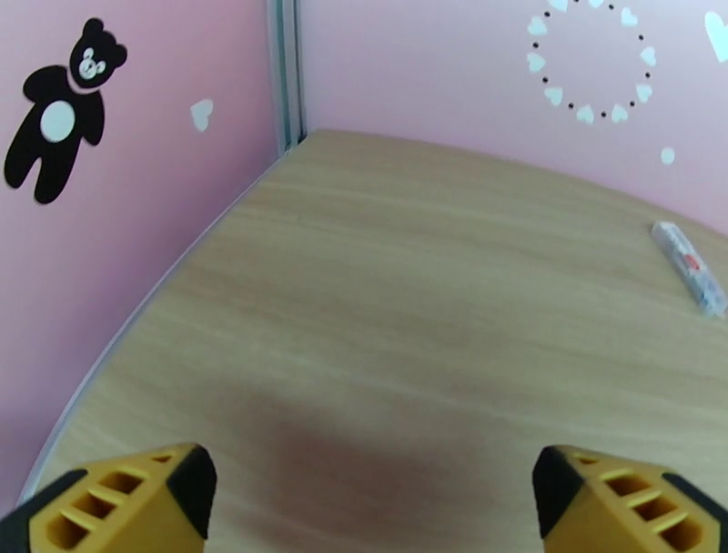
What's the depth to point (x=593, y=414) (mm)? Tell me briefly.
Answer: 194 millimeters or so.
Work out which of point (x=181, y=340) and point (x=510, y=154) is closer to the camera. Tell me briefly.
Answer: The nearer one is point (x=181, y=340).
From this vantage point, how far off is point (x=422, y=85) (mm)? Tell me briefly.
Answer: Approximately 410 millimeters.
